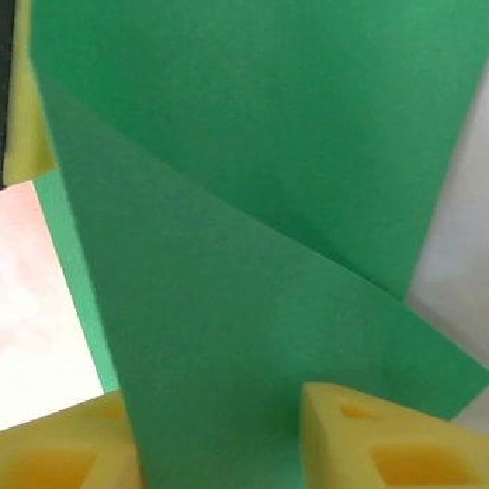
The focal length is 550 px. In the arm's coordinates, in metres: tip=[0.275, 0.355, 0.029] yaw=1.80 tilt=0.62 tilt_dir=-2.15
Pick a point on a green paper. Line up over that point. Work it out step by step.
Green paper: pixel (222, 312)
Where the gripper would land: (234, 408)
Error right in the picture: about 0.006 m (measured parallel to the ground, though from here the point appears left of the landing spot)
Error up in the picture: about 0.020 m
Picture right, in the arm's axes = (cos(yaw), sin(yaw)) = (cos(1.80), sin(1.80)) = (-0.227, 0.974)
Picture up, in the arm's axes = (-sin(yaw), cos(yaw)) = (-0.974, -0.227)
Move = error right * picture right + error up * picture up = 0.006 * (-0.227, 0.974) + 0.020 * (-0.974, -0.227) = (-0.021, 0.001) m
Goal = tip + move = (0.275, 0.355) + (-0.021, 0.001) = (0.254, 0.356) m
Distance to move = sqrt((-0.021)^2 + 0.001^2) = 0.021 m
Lined up already (within 0.02 m)? 0.021 >= 0.02, so no
